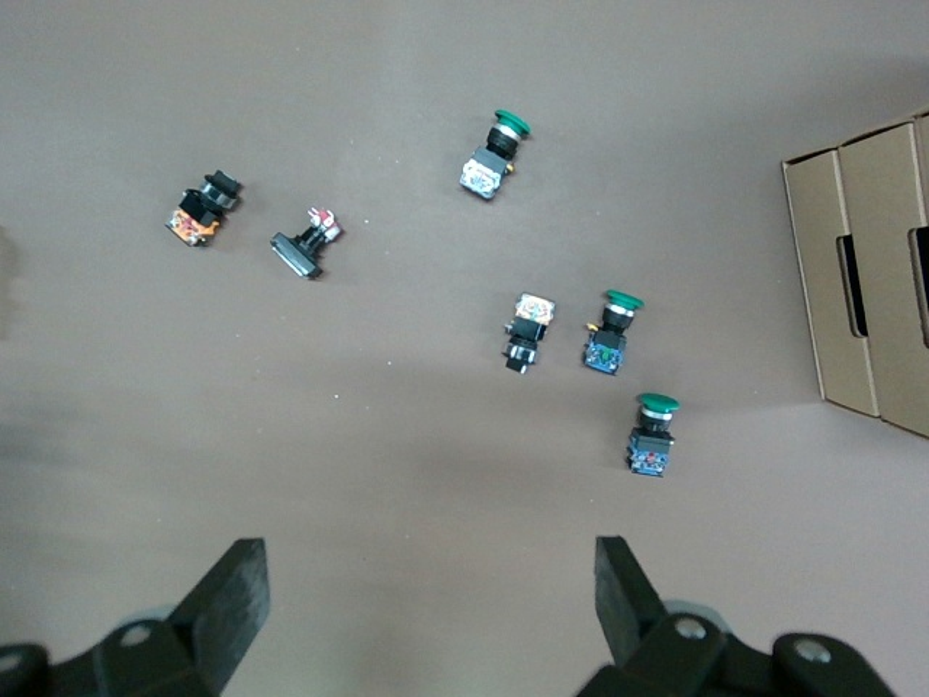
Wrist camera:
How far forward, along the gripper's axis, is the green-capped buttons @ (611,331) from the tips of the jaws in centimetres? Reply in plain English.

For the fingertips to be even with the green-capped buttons @ (611,331), the arm must advance 39.8 cm.

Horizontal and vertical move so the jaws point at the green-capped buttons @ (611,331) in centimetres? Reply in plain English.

The lateral and vertical move bringing the gripper in line with the green-capped buttons @ (611,331) is 15.7 cm to the right and 3.3 cm up.

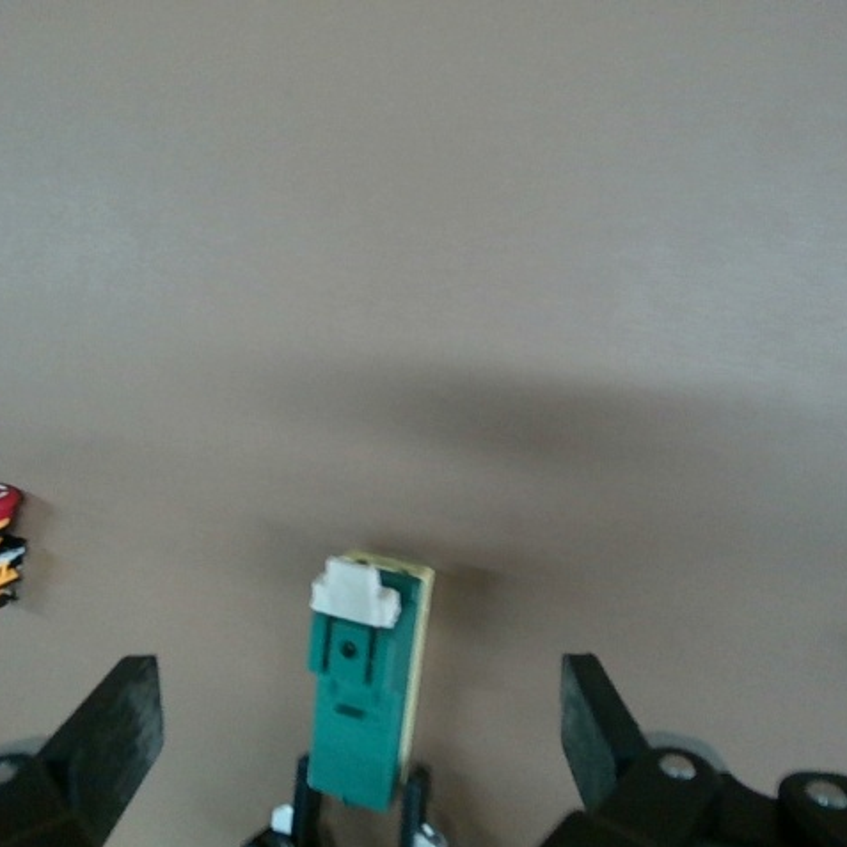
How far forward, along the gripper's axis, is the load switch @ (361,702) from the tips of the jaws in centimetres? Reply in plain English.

For the fingertips to be even with the load switch @ (361,702), the arm must advance 15.4 cm.

